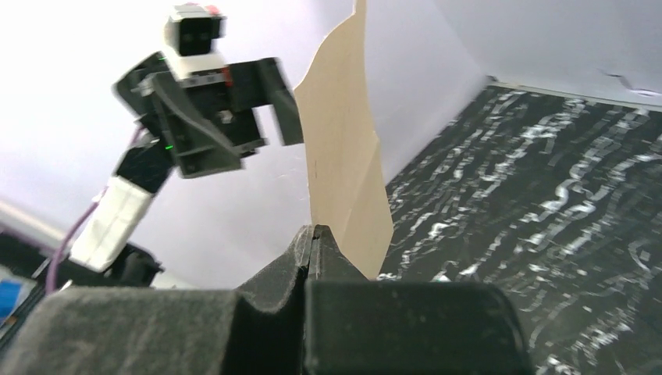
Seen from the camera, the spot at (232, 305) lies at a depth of 4cm.
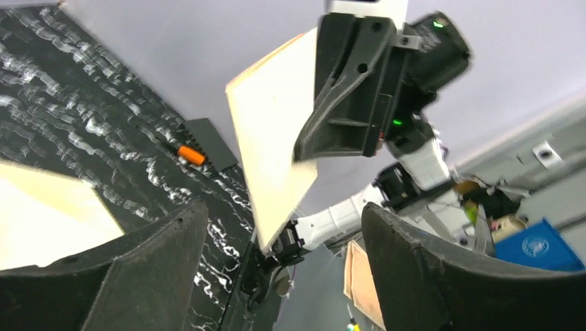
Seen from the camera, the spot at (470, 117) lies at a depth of 74cm.
